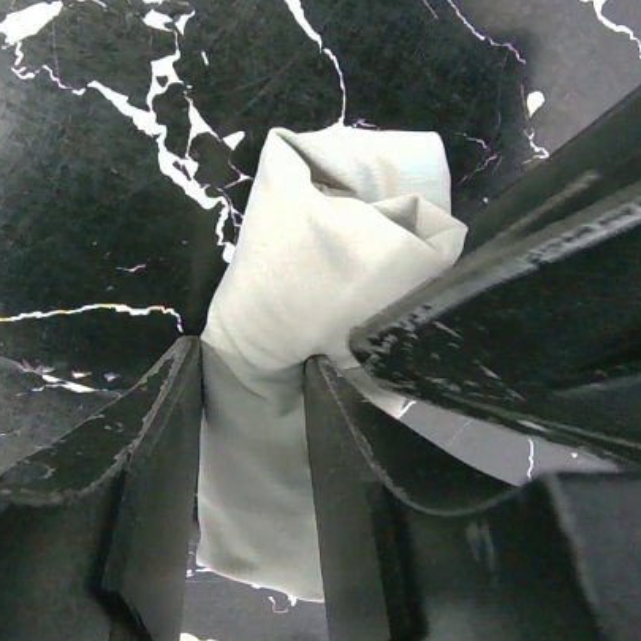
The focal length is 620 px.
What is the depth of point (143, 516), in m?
0.077
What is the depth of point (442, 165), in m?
0.154
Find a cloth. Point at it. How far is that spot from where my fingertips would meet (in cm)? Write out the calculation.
Where the fingertips would meet: at (247, 364), depth ≈ 14.9 cm
Cloth: at (348, 225), depth ≈ 12.0 cm
Ahead = object depth - fingertip depth = 12.0 - 14.9 = -2.9 cm
Right of the fingertips ≈ 2.0 cm
Down from the fingertips ≈ -3.1 cm
Distance = √(ahead² + right² + down²) = √((-2.9)² + 2.0² + (-3.1)²) = 4.7 cm
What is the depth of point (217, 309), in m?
0.148
